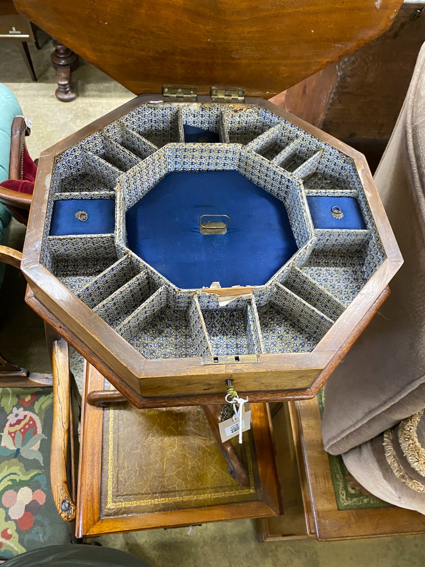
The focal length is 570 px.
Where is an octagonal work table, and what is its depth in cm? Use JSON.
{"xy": [208, 250], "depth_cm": 71.1}
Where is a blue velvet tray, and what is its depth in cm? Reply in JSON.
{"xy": [210, 252], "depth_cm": 71.1}
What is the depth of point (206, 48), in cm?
69.8
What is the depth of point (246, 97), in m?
0.773
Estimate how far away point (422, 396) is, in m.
0.638
